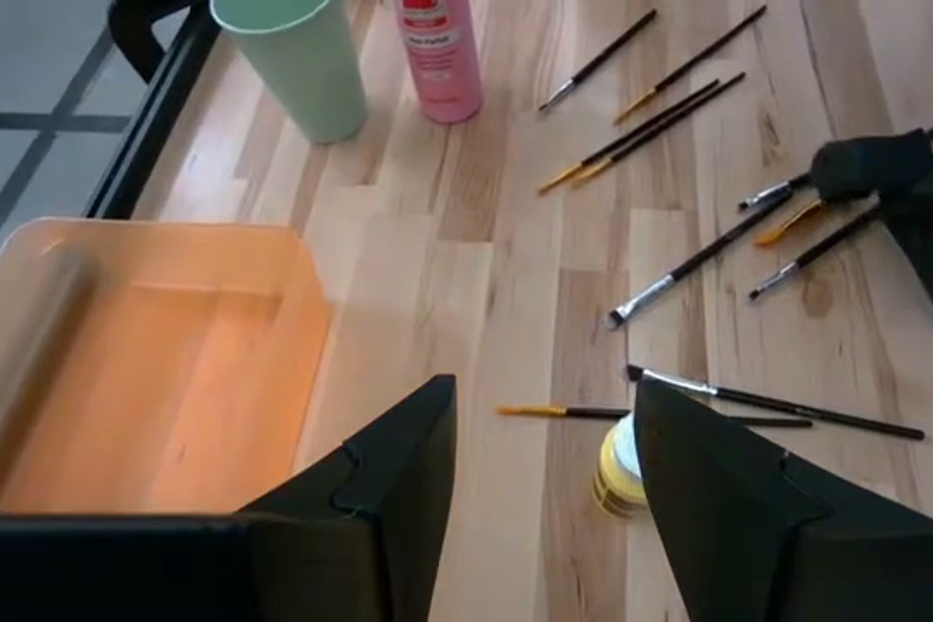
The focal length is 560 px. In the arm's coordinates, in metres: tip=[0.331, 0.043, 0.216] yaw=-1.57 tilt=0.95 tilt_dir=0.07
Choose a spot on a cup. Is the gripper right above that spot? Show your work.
Cup: at (292, 37)
Going straight down, the gripper lands at: (564, 584)
Offset right in the image ~ -0.141 m
Offset up in the image ~ 0.283 m
Image right, in the arm's axes = (cos(yaw), sin(yaw)) = (cos(-1.57), sin(-1.57)) = (0.001, -1.000)
Image up, in the arm's axes = (-sin(yaw), cos(yaw)) = (1.000, 0.001)
Move = offset right * image right + offset up * image up = -0.141 * (0.001, -1.000) + 0.283 * (1.000, 0.001) = (0.283, 0.141) m
Goal = tip + move = (0.331, 0.043) + (0.283, 0.141) = (0.614, 0.184) m
Distance to move = sqrt(0.283**2 + 0.141**2) = 0.316 m
Lined up (within 0.02 m)? 0.316 >= 0.02, so no
